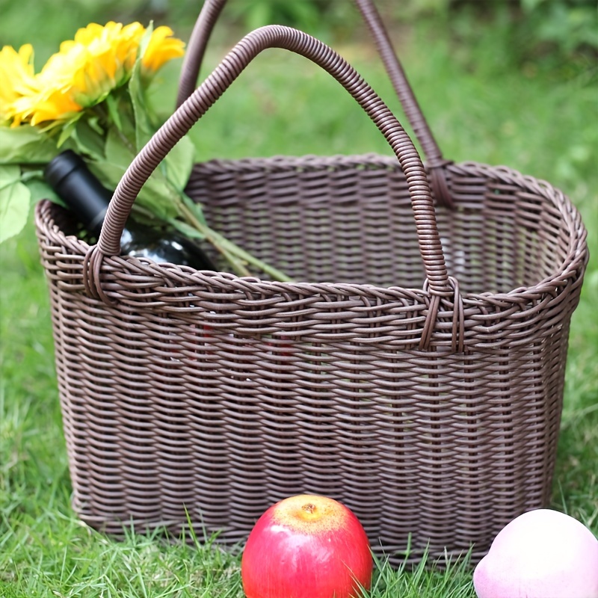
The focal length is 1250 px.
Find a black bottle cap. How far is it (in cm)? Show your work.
Location: (78, 189)
Edges: (56, 156), (102, 223)
Apparent span = sqrt((102 - 56)^2 + (223 - 156)^2) = 81 px
Actual span ≈ 5.9 cm
Depth = focal length * actual span / apparent span = 1250 * 5.9 / 81 = 91.0 cm
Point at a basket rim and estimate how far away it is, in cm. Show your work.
Location: (346, 287)
Edges: (39, 227), (585, 231)
Apparent span = sqrt((585 - 39)^2 + (231 - 227)^2) = 546 px
Actual span ≈ 36.6 cm
Depth = focal length * actual span / apparent span = 1250 * 36.6 / 546 = 83.8 cm
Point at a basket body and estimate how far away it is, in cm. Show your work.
Location: (324, 357)
Edges: (63, 391), (567, 327)
Apparent span = sqrt((567 - 63)^2 + (391 - 327)^2) = 508 px
Actual span ≈ 34.8 cm
Depth = focal length * actual span / apparent span = 1250 * 34.8 / 508 = 85.6 cm
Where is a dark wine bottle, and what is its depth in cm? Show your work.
Location: (96, 208)
Edges: (47, 167), (214, 269)
Apparent span = sqrt((214 - 47)^2 + (269 - 167)^2) = 196 px
Actual span ≈ 14.3 cm
Depth = focal length * actual span / apparent span = 1250 * 14.3 / 196 = 91.2 cm
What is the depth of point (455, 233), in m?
1.025
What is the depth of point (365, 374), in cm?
82.4
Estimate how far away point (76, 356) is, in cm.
88.1
